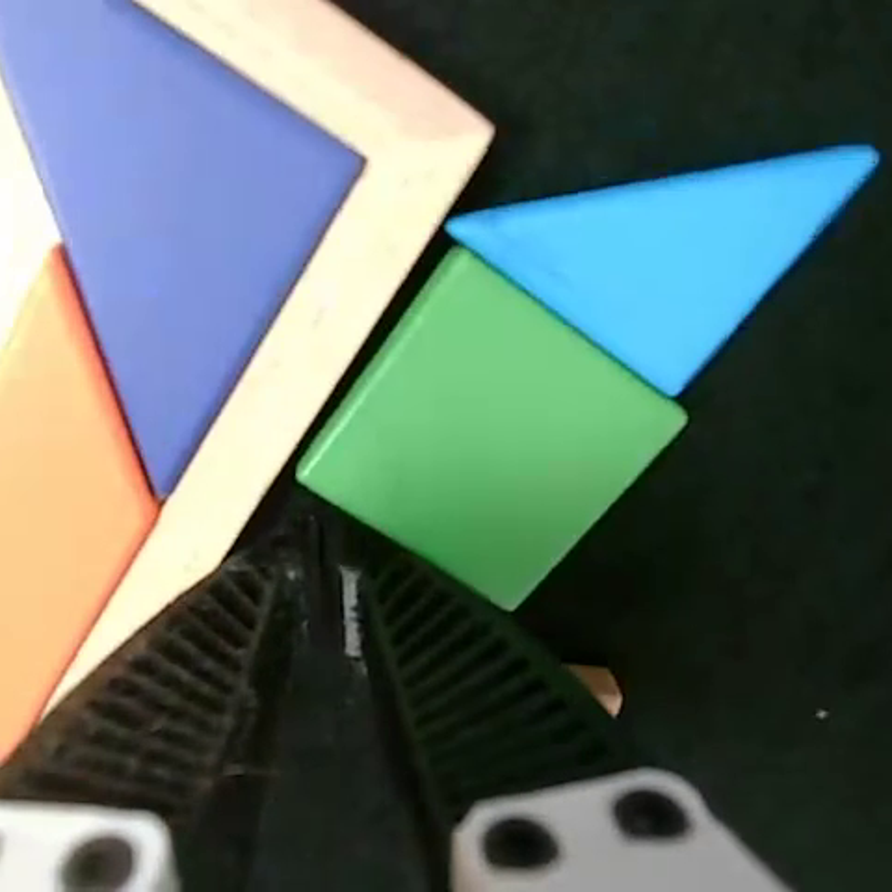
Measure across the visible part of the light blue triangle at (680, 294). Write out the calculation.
True size ≈ 2.4 cm
Edge pixels: (660, 179), (695, 373)
Size in pixels = √((695 - 660)² + (373 - 179)²) = 197 px
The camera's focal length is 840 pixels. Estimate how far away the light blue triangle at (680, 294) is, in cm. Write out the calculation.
Distance from the camera = focal length · true size / size in pixels = 840 · 2.4 / 197 = 10.2 cm
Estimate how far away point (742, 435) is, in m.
0.115
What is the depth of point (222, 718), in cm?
9.1
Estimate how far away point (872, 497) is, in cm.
11.9
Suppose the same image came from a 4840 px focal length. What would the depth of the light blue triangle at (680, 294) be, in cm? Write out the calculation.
Distance from the camera = focal length · true size / size in pixels = 4840 · 2.4 / 197 = 59.0 cm
